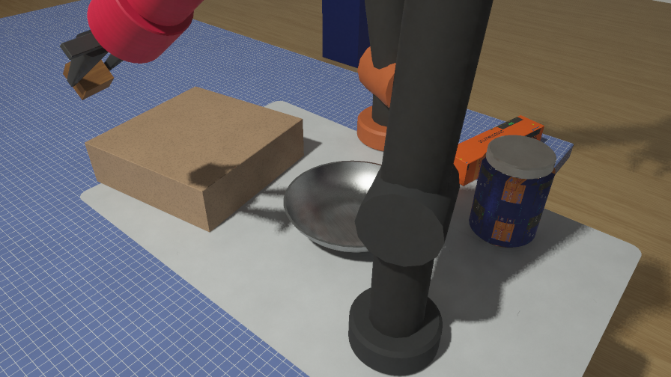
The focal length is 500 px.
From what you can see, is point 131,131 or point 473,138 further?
point 473,138

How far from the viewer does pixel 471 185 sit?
2.432 feet

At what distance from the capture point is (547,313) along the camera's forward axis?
0.547 metres

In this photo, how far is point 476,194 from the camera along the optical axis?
628mm

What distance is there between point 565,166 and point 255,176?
1.726m

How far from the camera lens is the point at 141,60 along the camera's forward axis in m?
0.387

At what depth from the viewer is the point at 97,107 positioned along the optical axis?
0.929 metres

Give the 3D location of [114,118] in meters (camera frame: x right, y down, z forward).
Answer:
(-0.392, -0.125, 0.895)

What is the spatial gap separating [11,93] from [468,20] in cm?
98.0

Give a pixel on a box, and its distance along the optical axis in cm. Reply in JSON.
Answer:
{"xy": [198, 155], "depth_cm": 67.5}

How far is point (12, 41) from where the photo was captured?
119.9 centimetres

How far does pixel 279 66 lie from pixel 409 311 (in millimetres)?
766

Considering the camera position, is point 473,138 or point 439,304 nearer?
point 439,304

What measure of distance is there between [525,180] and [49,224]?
0.598 metres

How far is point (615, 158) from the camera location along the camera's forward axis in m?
2.117

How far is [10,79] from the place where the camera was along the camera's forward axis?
1.023m

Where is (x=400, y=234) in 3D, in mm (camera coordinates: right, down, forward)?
(50, 36, 388)

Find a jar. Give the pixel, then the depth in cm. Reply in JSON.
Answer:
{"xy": [512, 190], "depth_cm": 57.6}

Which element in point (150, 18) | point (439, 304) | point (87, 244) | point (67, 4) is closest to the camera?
point (150, 18)
